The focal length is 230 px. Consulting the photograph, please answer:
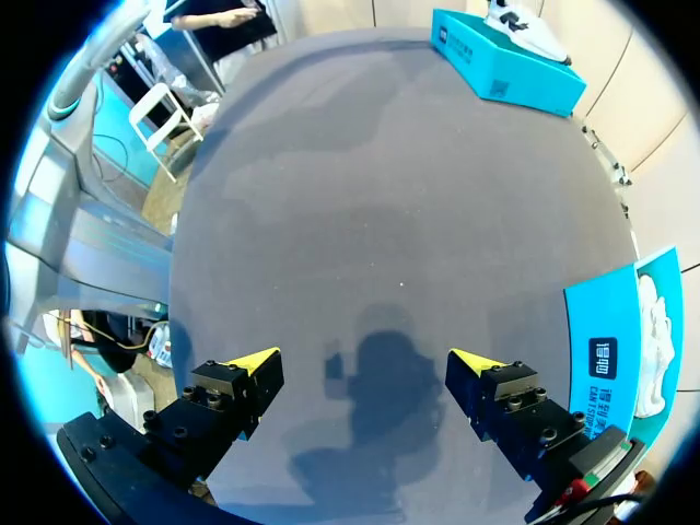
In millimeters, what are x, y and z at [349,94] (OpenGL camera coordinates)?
(-32, 355, -369)

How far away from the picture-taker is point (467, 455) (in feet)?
0.688

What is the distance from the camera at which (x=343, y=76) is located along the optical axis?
1.288 ft

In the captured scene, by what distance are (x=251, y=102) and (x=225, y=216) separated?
0.338 m

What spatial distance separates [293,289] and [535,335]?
33.0cm

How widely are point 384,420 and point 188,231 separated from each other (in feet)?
1.436

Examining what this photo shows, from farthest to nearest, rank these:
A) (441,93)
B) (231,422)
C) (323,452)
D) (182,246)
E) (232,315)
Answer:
(441,93) → (182,246) → (232,315) → (323,452) → (231,422)

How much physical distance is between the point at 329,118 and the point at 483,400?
0.446 m

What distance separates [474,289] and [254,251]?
30.1cm

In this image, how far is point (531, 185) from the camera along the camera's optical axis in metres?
0.290

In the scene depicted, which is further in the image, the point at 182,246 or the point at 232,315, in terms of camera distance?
the point at 182,246

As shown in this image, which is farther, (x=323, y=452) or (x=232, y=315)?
(x=232, y=315)

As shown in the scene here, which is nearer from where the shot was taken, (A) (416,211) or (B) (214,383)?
(B) (214,383)

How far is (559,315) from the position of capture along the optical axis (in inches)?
9.46

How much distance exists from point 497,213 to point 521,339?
177 mm

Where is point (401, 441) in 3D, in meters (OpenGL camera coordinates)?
(0.046, -0.215, -0.227)

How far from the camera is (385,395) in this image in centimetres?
24.4

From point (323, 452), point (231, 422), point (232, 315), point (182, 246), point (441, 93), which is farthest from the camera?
point (441, 93)

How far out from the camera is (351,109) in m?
0.355

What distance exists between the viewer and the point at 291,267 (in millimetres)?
291

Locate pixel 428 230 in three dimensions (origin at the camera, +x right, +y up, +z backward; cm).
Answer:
(8.1, 5.0, -28.6)

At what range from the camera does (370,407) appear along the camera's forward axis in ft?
0.793

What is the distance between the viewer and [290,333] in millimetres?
271
